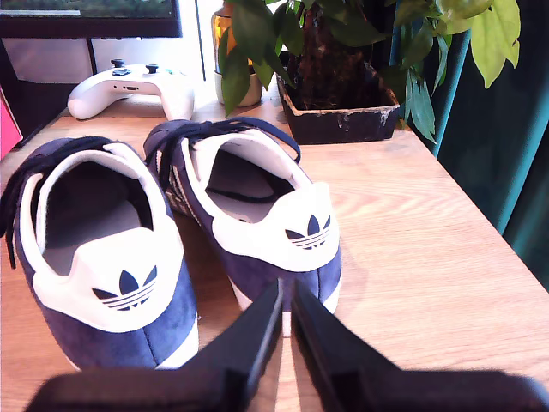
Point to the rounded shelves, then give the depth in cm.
Rounded shelves not visible.
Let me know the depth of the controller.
49.2 centimeters.
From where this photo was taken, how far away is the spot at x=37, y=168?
23.1 centimeters.
